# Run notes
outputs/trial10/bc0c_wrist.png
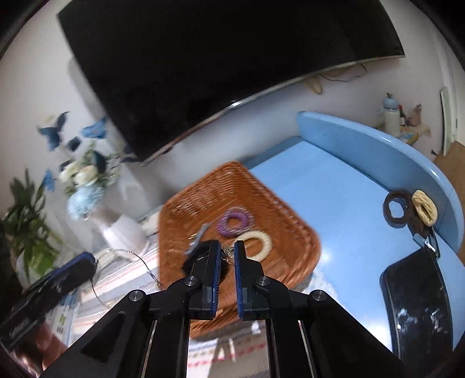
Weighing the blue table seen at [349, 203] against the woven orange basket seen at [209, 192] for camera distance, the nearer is the blue table.
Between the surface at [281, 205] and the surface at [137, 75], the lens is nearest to the surface at [281, 205].
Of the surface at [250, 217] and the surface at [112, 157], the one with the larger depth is the surface at [112, 157].
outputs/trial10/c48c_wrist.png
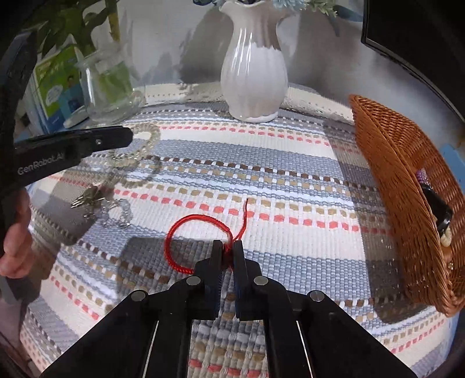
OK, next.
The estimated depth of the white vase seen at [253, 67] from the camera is 17 centimeters.
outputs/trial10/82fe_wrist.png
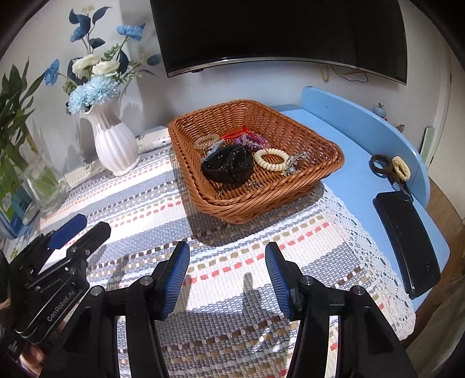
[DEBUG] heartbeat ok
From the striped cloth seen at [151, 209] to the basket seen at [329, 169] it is 25 centimeters.
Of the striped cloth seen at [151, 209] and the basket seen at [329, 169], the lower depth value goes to the basket.
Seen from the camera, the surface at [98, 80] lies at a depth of 20 centimeters.
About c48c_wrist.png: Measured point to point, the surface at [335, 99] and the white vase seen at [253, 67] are 20 centimeters apart.
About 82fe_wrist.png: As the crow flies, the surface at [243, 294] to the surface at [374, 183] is 27 centimeters.
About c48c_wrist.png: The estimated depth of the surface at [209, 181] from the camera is 17 centimeters.
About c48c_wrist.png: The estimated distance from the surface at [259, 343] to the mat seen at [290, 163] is 17 centimeters.
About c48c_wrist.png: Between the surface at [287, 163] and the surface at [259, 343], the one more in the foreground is the surface at [259, 343].
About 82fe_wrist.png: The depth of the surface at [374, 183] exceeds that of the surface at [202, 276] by 5 centimeters.
